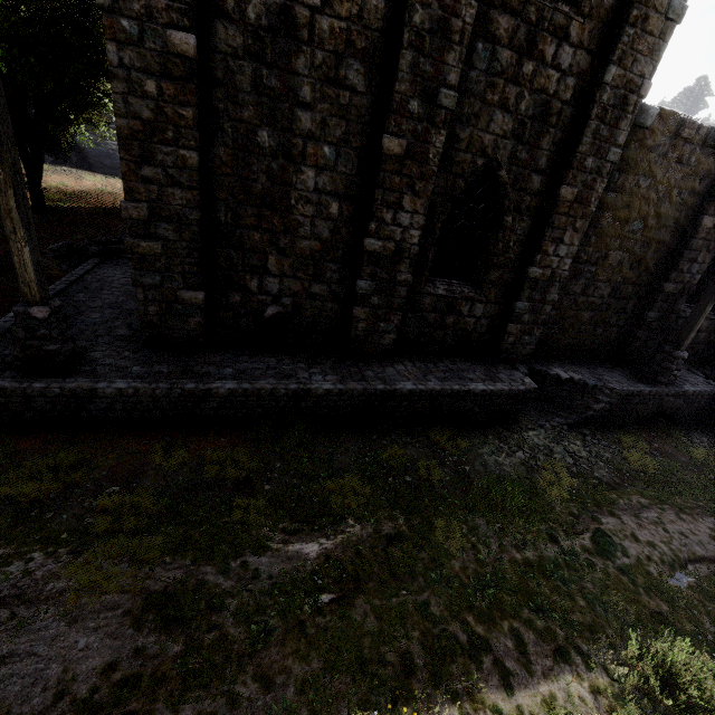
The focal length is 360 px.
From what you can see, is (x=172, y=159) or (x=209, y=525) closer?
(x=209, y=525)

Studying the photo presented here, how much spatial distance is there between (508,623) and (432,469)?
115 inches

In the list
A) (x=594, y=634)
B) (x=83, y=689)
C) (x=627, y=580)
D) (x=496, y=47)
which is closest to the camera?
(x=83, y=689)

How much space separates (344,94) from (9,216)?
6.14 meters

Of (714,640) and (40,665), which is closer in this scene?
(40,665)

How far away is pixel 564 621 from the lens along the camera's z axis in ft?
17.4

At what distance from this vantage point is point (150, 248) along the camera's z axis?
708 cm

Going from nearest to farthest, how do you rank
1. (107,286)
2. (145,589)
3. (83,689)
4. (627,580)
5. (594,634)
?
(83,689), (145,589), (594,634), (627,580), (107,286)

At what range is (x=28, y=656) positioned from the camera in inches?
147

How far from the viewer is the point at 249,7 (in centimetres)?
597

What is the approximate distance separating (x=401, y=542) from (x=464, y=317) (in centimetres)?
640

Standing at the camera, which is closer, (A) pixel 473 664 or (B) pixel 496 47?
(A) pixel 473 664

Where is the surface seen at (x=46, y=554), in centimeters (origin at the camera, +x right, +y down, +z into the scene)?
(-405, 256, 465)

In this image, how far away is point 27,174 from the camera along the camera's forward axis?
52.5 ft

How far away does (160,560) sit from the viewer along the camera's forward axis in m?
4.83

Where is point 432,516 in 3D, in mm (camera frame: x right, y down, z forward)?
(1372, 2896, 6504)

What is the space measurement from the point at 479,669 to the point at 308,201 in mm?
8347

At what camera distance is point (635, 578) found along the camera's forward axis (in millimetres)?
6258

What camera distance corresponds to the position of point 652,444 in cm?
1066

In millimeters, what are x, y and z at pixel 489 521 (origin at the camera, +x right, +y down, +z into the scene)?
(2446, 3024, 6605)

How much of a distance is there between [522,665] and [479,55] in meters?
10.3

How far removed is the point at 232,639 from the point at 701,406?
15222mm

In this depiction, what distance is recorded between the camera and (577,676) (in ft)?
15.4
